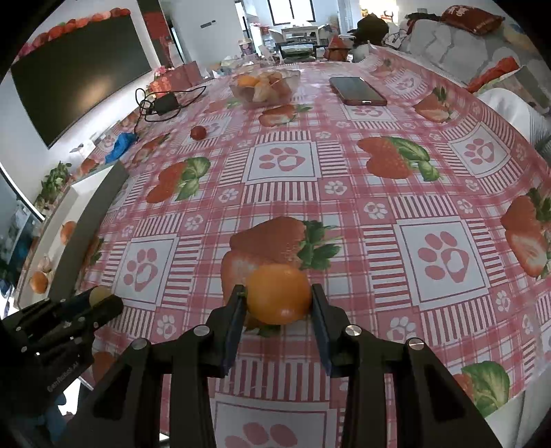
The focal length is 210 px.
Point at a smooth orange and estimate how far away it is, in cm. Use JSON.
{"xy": [278, 289], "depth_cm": 10.2}
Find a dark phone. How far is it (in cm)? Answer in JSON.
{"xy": [354, 92], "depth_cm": 28.8}
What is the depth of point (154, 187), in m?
0.235
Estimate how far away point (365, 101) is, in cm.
26.7
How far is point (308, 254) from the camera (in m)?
0.145
